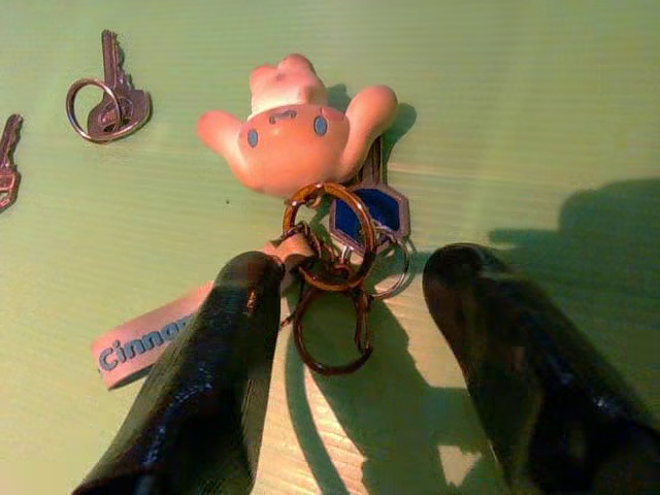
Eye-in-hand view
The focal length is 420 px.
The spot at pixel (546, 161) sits 105 mm from the camera.
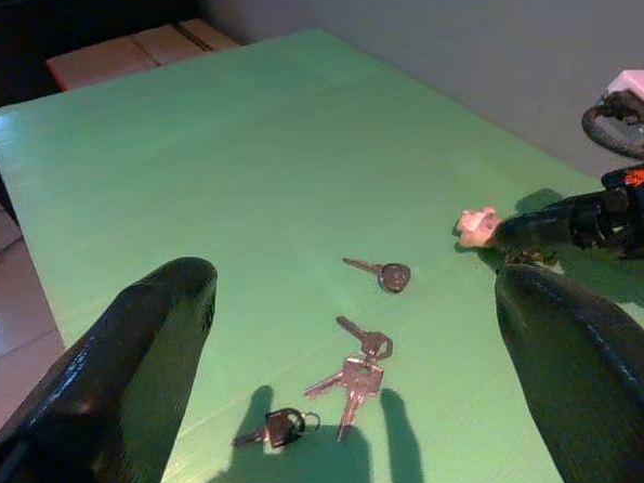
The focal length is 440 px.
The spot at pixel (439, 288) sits 339 mm from the camera.
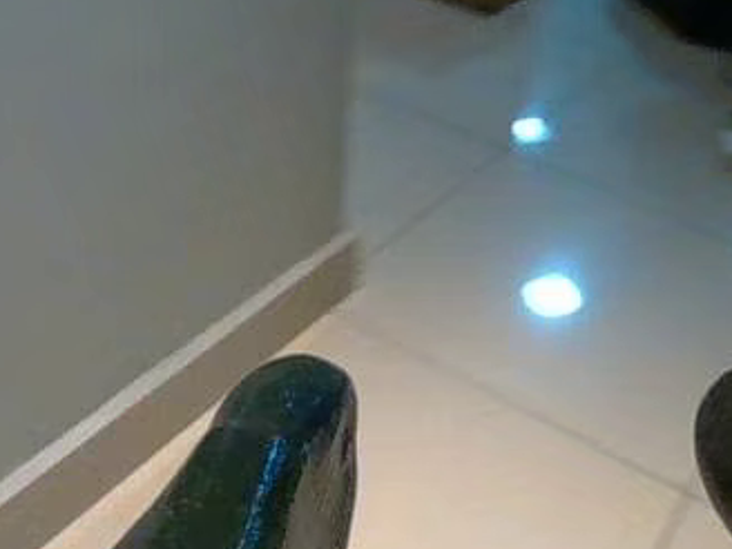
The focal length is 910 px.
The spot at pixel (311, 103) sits 1011 mm from the camera.
